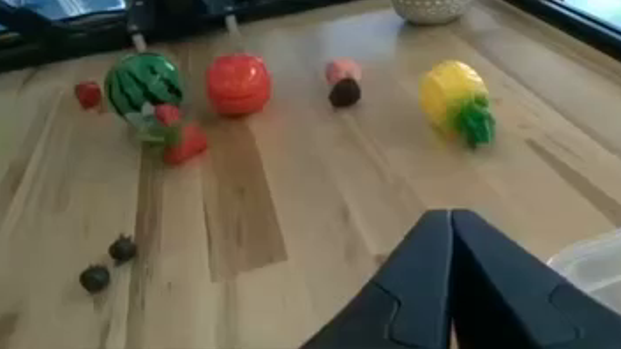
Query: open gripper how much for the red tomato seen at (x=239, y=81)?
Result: Roughly 5.0 cm
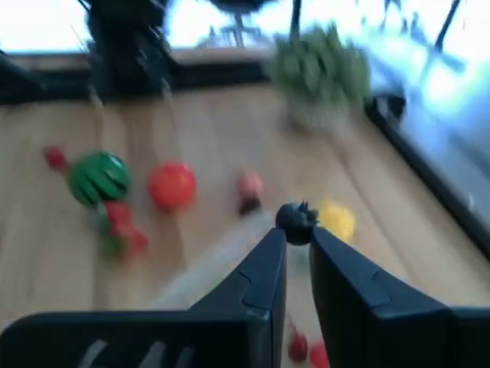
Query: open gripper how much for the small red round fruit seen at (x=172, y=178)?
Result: Roughly 5.4 cm
